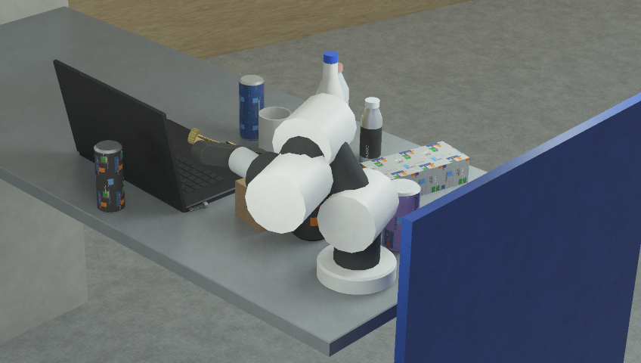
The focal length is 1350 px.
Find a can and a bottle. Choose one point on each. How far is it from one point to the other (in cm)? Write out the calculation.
Can: at (109, 176), depth ≈ 254.0 cm
Bottle: at (370, 131), depth ≈ 275.7 cm
Difference in the image plane ≈ 50.7 cm
Depth difference = 275.7 - 254.0 = 21.7 cm
Distance = sqrt(difference in the image plane^2 + depth difference^2) = sqrt(50.7^2 + 21.7^2) = 55.1 cm
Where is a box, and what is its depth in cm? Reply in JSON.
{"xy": [425, 166], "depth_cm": 266.3}
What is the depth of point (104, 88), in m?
2.576
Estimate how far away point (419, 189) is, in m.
2.434
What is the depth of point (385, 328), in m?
3.952
